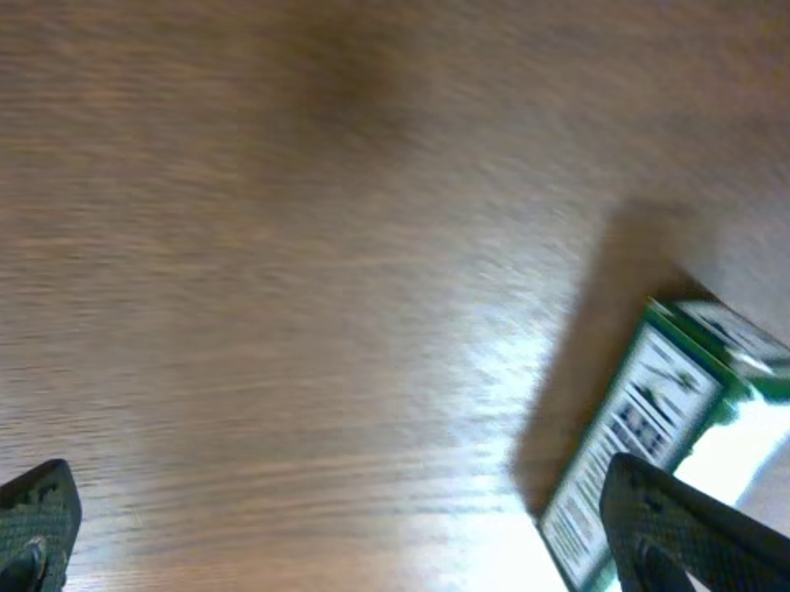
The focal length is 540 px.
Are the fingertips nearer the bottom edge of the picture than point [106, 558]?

No.

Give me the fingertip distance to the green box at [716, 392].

About 9.4 cm.

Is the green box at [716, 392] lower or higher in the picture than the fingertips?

Higher.

